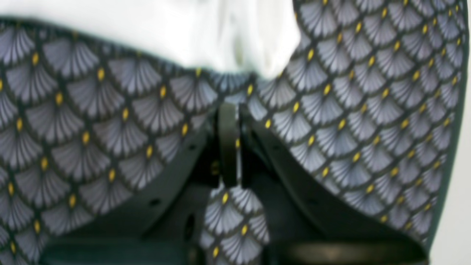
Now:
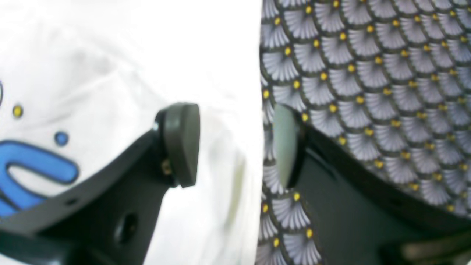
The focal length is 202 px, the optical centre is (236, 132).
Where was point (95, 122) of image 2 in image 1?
out of view
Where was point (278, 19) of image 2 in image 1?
out of view
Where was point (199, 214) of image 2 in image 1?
out of view
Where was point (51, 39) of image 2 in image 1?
out of view
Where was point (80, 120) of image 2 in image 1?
out of view
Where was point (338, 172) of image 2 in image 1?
on the gripper
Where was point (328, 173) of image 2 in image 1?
on the gripper
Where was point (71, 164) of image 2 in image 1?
out of view
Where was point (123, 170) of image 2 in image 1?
on the gripper
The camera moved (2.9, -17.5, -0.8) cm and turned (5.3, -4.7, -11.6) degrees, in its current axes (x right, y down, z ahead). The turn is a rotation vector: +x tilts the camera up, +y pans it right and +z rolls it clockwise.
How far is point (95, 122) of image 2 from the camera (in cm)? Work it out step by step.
Same point in image 1: out of view, so can't triangulate
Depth ≈ 14.8 cm
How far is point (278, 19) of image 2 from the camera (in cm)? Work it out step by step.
Same point in image 1: out of view, so can't triangulate
Depth ≈ 16.8 cm
